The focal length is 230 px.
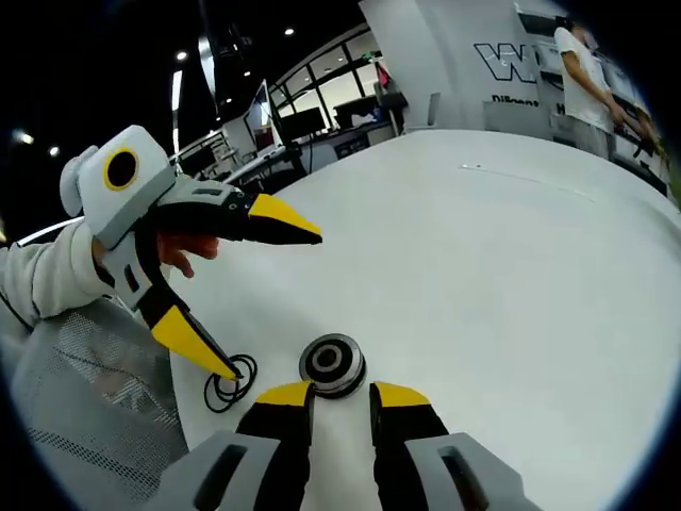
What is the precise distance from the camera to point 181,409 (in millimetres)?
145

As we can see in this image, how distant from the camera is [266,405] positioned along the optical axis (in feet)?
0.255

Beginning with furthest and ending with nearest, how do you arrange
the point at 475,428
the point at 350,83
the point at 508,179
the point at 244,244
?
1. the point at 350,83
2. the point at 244,244
3. the point at 508,179
4. the point at 475,428

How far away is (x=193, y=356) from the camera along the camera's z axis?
0.288ft

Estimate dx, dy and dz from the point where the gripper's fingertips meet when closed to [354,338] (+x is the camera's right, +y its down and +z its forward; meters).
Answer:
(0.004, -0.013, 0.035)

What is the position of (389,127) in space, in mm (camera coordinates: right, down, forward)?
(472, -1471, 1929)

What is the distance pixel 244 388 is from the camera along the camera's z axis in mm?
150

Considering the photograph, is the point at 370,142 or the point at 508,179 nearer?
the point at 508,179

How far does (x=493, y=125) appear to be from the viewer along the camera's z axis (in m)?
1.164

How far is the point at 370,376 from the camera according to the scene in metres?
0.134

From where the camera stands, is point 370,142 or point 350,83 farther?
point 350,83

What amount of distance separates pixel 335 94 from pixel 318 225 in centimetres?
365.5

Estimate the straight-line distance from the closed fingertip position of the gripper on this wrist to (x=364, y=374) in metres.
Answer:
0.011

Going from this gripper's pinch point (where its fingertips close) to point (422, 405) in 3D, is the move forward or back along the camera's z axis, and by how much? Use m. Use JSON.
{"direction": "back", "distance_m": 0.052}

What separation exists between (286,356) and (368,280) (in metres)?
0.096

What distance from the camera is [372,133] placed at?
1.889m

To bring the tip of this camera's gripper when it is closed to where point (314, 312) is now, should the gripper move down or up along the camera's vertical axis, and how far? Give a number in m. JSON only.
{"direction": "up", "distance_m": 0.026}

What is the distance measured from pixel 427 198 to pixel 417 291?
0.548 ft

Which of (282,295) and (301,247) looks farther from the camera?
(301,247)

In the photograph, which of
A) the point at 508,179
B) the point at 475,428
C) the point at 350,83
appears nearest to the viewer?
the point at 475,428

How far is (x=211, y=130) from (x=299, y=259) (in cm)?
472.8

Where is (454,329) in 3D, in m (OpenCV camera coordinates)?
(0.076, 0.040, 0.137)

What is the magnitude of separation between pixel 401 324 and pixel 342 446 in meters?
0.094

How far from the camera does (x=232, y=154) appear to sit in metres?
3.088

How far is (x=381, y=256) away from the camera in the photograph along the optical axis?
222 millimetres

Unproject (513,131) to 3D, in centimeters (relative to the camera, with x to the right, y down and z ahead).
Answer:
(125.4, -103.4, 106.3)

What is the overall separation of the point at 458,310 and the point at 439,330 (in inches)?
0.85
